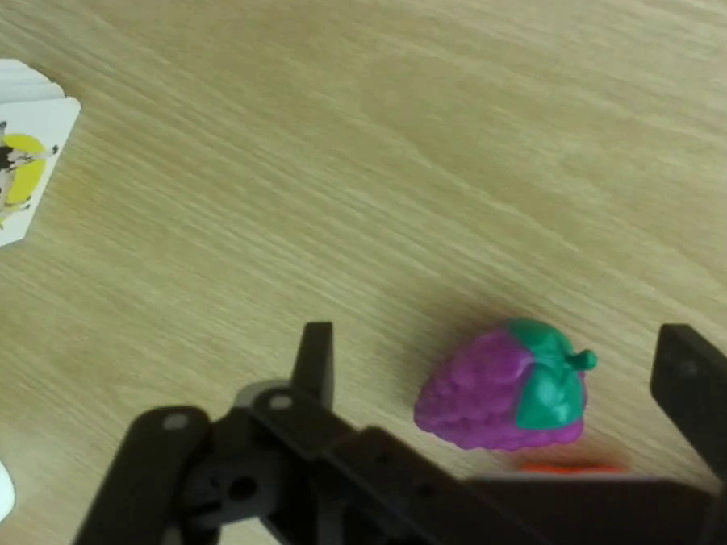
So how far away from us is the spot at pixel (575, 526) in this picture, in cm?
8.4 cm
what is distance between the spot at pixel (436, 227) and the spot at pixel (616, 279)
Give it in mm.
71 mm
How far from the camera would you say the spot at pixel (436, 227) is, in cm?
23.5 cm
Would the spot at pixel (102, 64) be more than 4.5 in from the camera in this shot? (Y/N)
Y
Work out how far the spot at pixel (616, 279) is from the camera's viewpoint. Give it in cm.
21.9 cm
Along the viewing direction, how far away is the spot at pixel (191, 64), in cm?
24.7 cm
